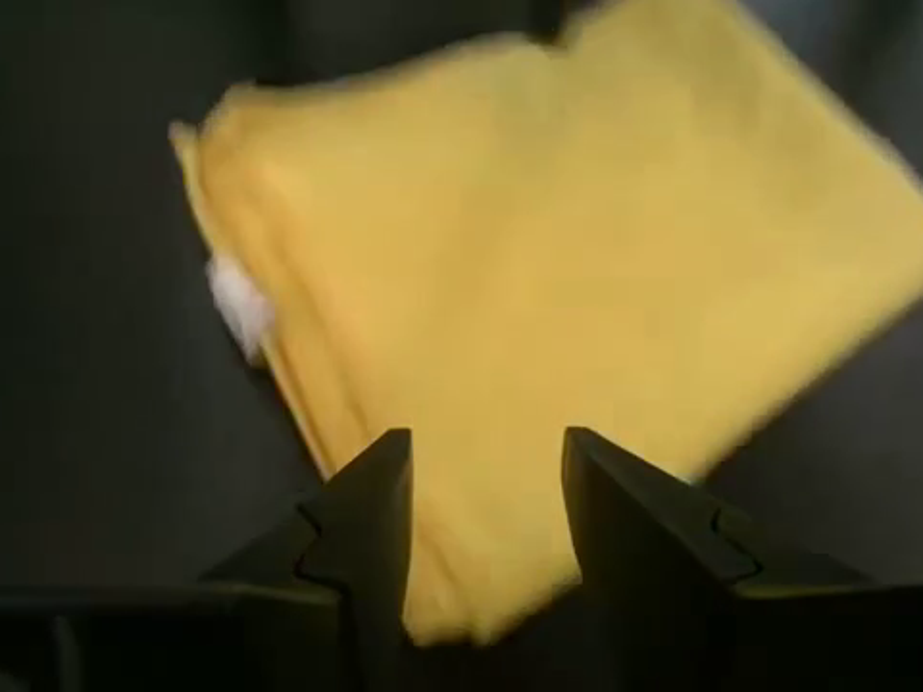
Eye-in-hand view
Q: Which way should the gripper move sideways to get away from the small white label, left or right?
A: right
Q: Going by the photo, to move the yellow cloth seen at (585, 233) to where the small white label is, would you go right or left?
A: left
